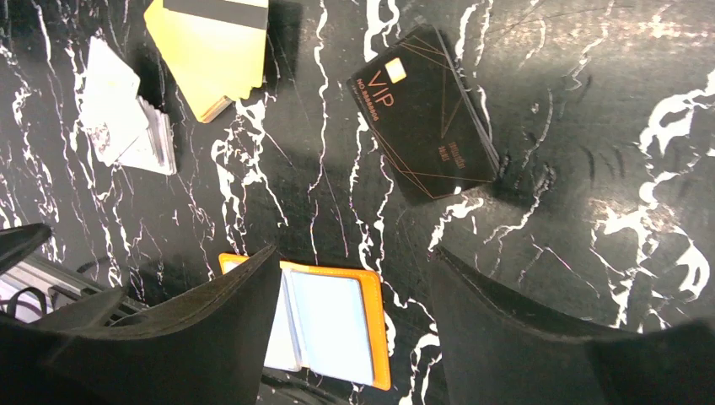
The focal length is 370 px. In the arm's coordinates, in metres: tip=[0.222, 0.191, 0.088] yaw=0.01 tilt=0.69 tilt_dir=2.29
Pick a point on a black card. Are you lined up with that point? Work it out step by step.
Black card: at (411, 96)
Going straight down, the gripper lands at: (416, 196)
Gap right in the image ≈ -0.004 m
Gap up in the image ≈ 0.056 m
Image right, in the arm's axes = (cos(yaw), sin(yaw)) = (cos(0.01), sin(0.01)) = (1.000, 0.010)
Image up, in the arm's axes = (-sin(yaw), cos(yaw)) = (-0.010, 1.000)
Move = gap right × image right + gap up × image up = -0.004 × (1.000, 0.010) + 0.056 × (-0.010, 1.000) = (-0.005, 0.056) m
Goal = tip + move = (0.222, 0.191) + (-0.005, 0.056) = (0.217, 0.247) m
Distance to move = √((-0.005)² + 0.056²) = 0.056 m
Lined up (within 0.02 m)? 0.056 ≥ 0.02, so no
